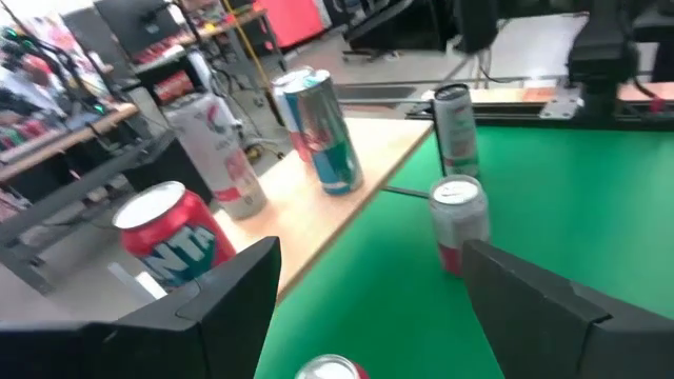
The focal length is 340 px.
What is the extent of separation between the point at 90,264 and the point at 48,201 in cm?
51.5

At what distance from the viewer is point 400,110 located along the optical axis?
2848 millimetres

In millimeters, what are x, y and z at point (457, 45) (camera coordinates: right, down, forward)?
(91, -114, 263)

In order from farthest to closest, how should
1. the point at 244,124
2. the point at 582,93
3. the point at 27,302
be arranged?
the point at 244,124
the point at 27,302
the point at 582,93

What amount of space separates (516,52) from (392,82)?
1114 mm

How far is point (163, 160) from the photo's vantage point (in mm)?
2214

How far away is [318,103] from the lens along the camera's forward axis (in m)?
0.350

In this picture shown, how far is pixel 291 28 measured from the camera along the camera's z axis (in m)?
4.940

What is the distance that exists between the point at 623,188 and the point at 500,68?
2.635 m

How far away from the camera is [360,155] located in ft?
1.553

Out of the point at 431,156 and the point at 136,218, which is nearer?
the point at 136,218

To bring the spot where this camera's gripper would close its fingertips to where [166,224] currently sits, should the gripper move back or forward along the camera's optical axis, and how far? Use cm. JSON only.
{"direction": "forward", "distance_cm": 13.4}

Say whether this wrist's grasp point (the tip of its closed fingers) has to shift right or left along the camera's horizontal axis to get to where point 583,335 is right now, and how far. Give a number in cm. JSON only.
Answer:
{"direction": "right", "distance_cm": 3.3}

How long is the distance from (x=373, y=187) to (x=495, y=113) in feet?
1.508

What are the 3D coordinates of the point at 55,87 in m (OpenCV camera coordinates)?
(-2.242, -0.825, 2.658)

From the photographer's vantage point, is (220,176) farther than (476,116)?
No

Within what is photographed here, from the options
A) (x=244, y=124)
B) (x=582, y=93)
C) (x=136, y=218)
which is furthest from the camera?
(x=244, y=124)

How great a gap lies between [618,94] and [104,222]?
130.86 inches

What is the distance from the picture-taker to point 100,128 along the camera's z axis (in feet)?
7.458

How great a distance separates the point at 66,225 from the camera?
248.5 centimetres

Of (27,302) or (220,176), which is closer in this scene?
(220,176)

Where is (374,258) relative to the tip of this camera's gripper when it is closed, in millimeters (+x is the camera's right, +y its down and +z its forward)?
(42, 80, 407)

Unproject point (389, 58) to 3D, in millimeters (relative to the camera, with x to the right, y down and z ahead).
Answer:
(586, -1604, 4066)

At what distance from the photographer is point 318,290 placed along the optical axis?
501 mm

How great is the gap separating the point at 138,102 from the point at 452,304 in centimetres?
364.9

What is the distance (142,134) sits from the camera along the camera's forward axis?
2.745 m

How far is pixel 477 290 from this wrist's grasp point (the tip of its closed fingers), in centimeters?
3.3
